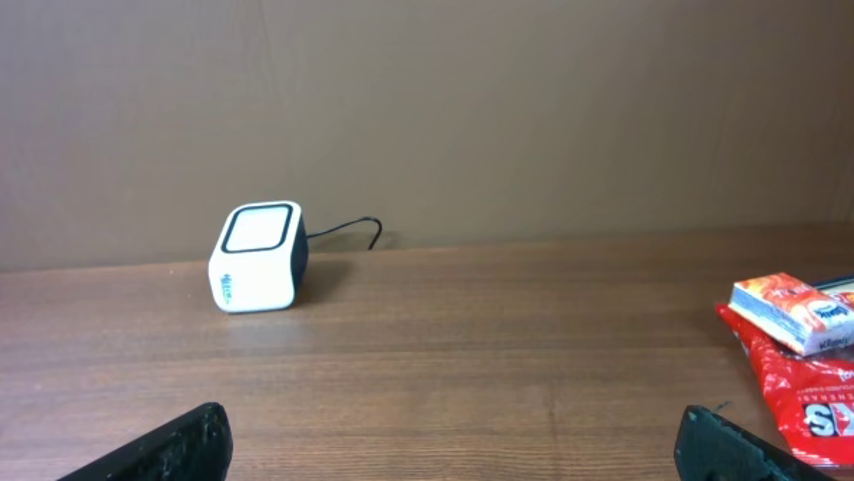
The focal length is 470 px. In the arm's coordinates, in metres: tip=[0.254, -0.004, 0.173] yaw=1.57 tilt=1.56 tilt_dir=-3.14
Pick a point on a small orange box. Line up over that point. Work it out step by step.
Small orange box: pixel (797, 314)
Spot straight below the gripper: below the picture
Offset right in the picture ≈ 0.247 m
Offset up in the picture ≈ 0.225 m
Picture right, in the arm's axes = (cos(yaw), sin(yaw)) = (cos(1.57), sin(1.57)) = (0.001, 1.000)
Picture up, in the arm's axes = (-sin(yaw), cos(yaw)) = (-1.000, 0.001)
Move = offset right × picture right + offset up × picture up = 0.247 × (0.001, 1.000) + 0.225 × (-1.000, 0.001) = (-0.225, 0.247) m
Goal = tip + move = (0.254, -0.004) + (-0.225, 0.247) = (0.029, 0.243) m
Distance to move = √((-0.225)² + 0.247²) = 0.334 m
Lined up before the move (within 0.02 m)? 0.334 ≥ 0.02, so no
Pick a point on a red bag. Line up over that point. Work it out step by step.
Red bag: pixel (844, 413)
Spot straight below the gripper: below the picture
Offset right in the picture ≈ 0.238 m
Offset up in the picture ≈ 0.155 m
Picture right, in the arm's axes = (cos(yaw), sin(yaw)) = (cos(1.57), sin(1.57)) = (0.001, 1.000)
Picture up, in the arm's axes = (-sin(yaw), cos(yaw)) = (-1.000, 0.001)
Move = offset right × picture right + offset up × picture up = 0.238 × (0.001, 1.000) + 0.155 × (-1.000, 0.001) = (-0.155, 0.238) m
Goal = tip + move = (0.254, -0.004) + (-0.155, 0.238) = (0.099, 0.234) m
Distance to move = √((-0.155)² + 0.238²) = 0.284 m
Lined up before the move (within 0.02 m)? 0.284 ≥ 0.02, so no
